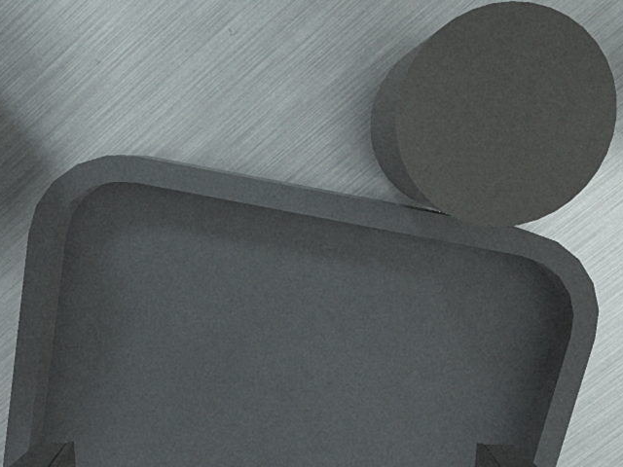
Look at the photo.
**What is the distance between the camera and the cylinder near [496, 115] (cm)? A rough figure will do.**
12

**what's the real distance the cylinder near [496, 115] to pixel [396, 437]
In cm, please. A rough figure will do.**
11

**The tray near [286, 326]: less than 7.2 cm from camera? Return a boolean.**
False

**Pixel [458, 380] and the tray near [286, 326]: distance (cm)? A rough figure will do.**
6

